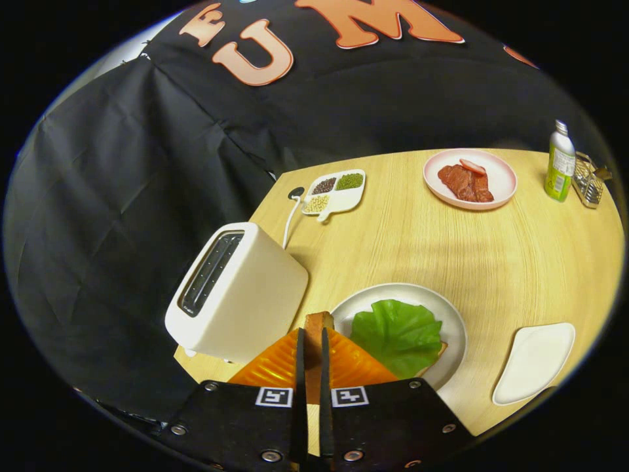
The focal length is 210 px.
The distance between the camera and the round plate at (452,328) comes out to 0.20 m.
Of the bread slice at (318,326) and the greens at (398,334), the one in front from the camera's view is the bread slice.
Measured from the camera, the spot at (219,157) sits behind the spot at (324,182) by 0.29 m.
distance from the bread slice at (318,326) to the round plate at (452,328) is roughly 0.18 m
